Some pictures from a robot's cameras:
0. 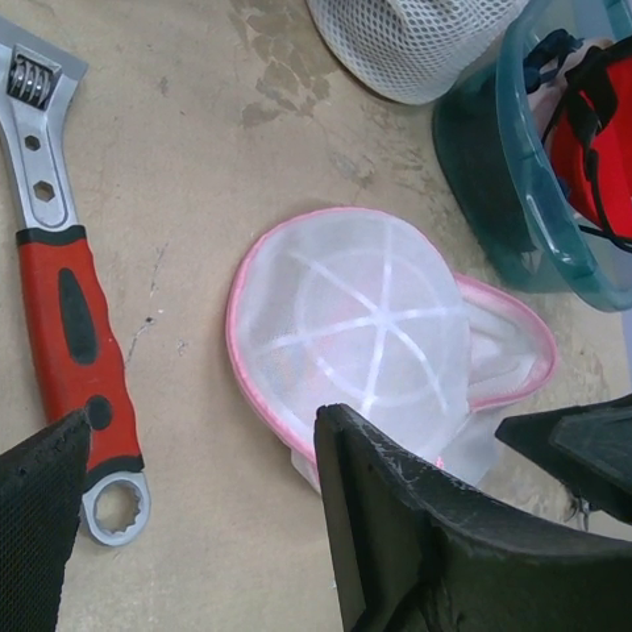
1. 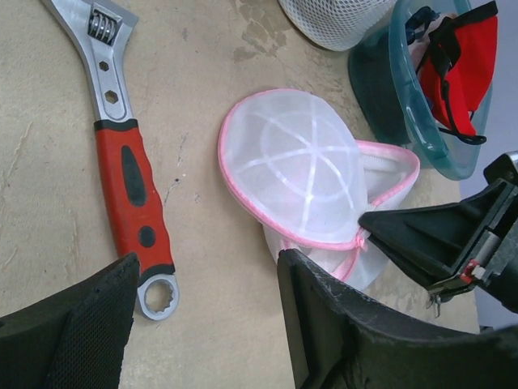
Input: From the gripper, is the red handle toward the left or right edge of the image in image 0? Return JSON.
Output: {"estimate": "left"}
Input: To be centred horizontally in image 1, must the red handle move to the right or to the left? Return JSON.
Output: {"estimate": "right"}
